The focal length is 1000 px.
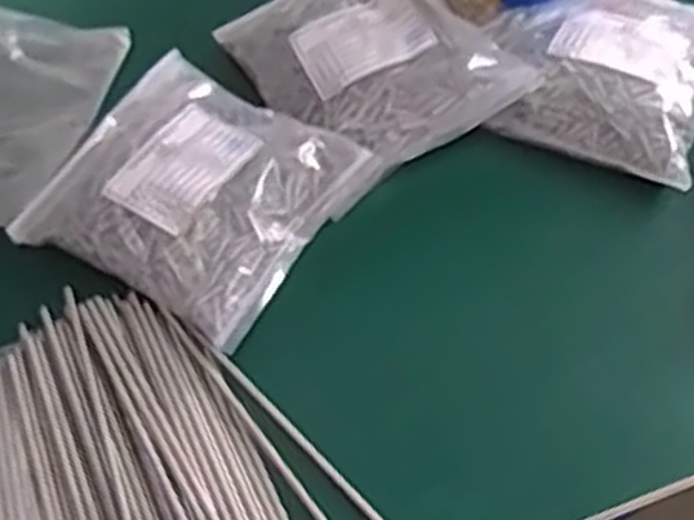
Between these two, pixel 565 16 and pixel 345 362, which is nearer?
pixel 345 362

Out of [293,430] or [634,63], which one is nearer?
[293,430]

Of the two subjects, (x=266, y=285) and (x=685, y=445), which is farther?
(x=266, y=285)

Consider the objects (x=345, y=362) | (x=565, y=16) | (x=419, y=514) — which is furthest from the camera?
(x=565, y=16)

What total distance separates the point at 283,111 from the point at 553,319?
0.846 feet

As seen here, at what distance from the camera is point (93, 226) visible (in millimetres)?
716

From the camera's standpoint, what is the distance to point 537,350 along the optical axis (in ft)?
2.313

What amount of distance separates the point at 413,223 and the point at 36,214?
26.3 centimetres

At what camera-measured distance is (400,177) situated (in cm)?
77.2

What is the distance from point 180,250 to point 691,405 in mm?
365

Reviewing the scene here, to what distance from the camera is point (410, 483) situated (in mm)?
646

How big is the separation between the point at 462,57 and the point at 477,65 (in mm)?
14

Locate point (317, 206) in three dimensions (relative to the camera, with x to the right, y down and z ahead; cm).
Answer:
(-1.9, -3.7, 74.1)

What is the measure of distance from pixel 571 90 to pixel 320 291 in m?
0.242

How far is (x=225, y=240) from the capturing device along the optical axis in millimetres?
708

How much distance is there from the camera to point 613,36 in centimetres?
76.6

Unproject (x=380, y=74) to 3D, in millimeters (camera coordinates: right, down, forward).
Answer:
(28, -137, 761)

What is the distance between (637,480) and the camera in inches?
24.76

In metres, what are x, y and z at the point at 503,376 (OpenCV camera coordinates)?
(0.112, 0.082, 0.695)

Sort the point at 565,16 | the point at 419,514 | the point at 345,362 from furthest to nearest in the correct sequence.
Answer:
the point at 565,16
the point at 345,362
the point at 419,514

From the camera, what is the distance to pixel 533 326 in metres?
0.716

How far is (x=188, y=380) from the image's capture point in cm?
68.1

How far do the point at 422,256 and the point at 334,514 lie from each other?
0.207m
